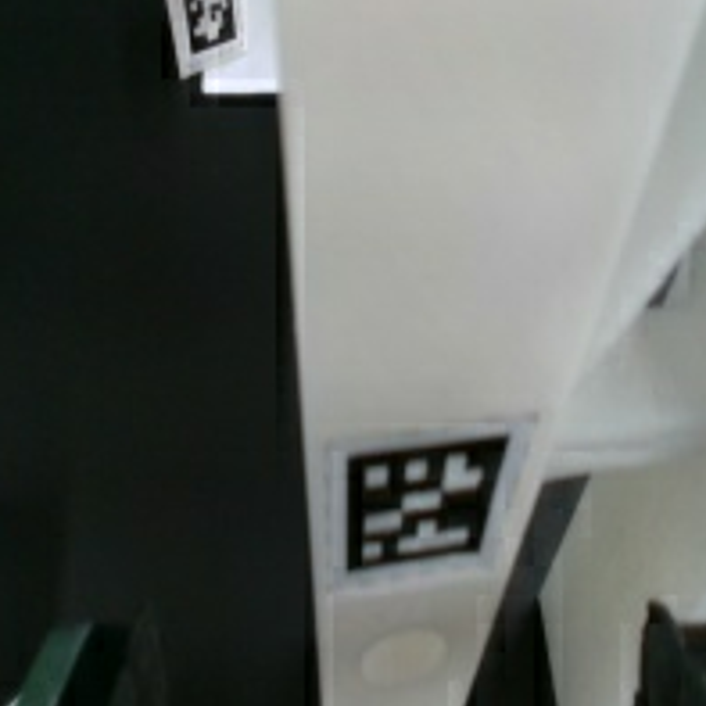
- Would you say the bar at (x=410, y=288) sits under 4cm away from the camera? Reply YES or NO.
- NO
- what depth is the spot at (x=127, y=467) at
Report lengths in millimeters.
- 195mm
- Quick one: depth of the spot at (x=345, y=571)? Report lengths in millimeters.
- 81mm
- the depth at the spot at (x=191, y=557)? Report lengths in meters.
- 0.185m
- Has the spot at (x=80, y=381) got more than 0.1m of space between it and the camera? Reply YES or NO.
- YES
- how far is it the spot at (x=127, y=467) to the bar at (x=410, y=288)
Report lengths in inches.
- 6.6in
